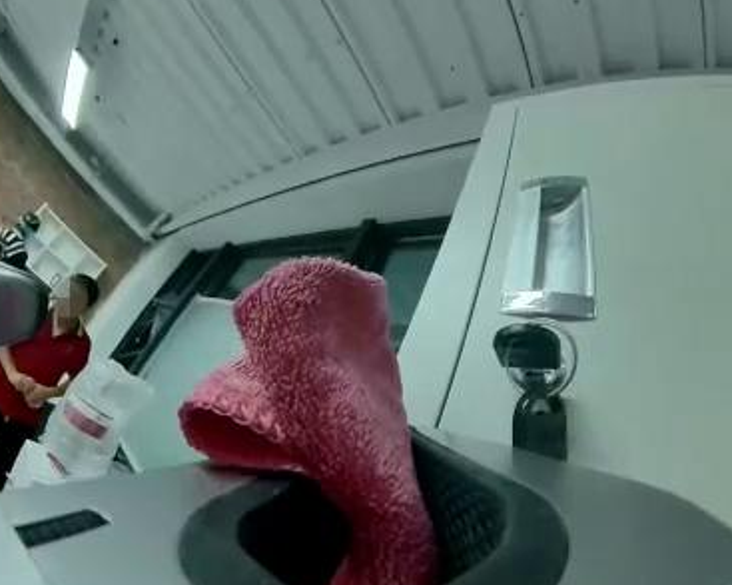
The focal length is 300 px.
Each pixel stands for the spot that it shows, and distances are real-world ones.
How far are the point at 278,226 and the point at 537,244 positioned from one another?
2191 mm

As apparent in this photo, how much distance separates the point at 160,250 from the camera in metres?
3.19

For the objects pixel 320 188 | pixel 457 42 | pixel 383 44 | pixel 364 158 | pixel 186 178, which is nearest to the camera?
pixel 457 42

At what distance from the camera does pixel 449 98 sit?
1209 millimetres

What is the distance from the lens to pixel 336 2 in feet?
3.31

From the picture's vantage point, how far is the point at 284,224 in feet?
6.88

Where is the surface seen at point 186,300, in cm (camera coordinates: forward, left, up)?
(249.4, 159.6, -7.8)

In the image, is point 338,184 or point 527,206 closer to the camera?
point 527,206

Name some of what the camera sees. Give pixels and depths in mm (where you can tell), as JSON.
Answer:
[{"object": "red cloth", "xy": [324, 374], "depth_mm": 68}, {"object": "locker door", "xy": [723, 276]}]

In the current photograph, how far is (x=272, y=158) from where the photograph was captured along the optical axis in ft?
6.57

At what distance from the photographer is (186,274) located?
3.07m

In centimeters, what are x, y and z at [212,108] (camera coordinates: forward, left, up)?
(181.0, 109.4, 127.7)

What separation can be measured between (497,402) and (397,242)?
1.59 m

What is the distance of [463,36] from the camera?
0.95 metres

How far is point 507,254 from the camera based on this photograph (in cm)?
15.4

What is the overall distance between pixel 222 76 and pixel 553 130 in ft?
6.88

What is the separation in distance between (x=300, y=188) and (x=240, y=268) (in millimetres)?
1258

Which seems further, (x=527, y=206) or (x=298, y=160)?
(x=298, y=160)
